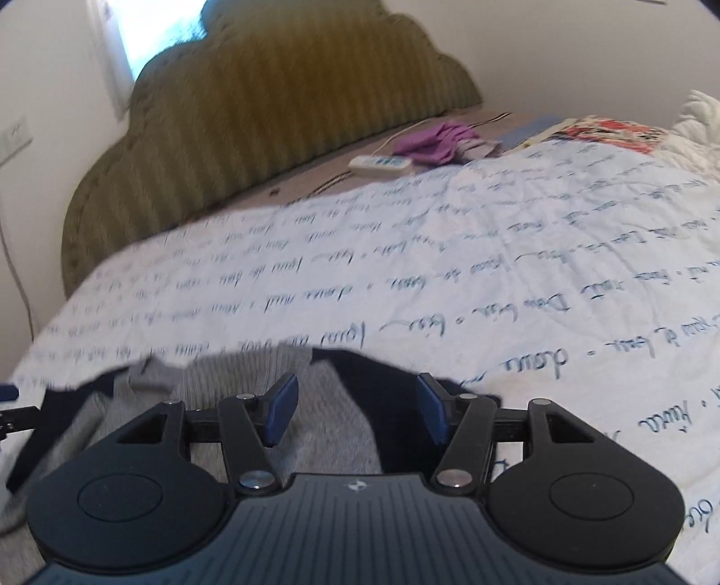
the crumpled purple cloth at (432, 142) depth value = 29 inches
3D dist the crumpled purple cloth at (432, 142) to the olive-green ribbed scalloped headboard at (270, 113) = 20 inches
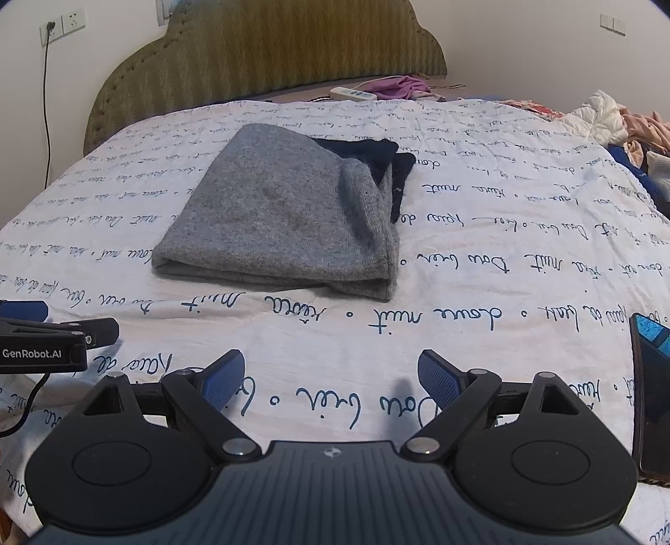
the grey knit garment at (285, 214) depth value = 10 inches
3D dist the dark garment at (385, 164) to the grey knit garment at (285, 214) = 5 inches
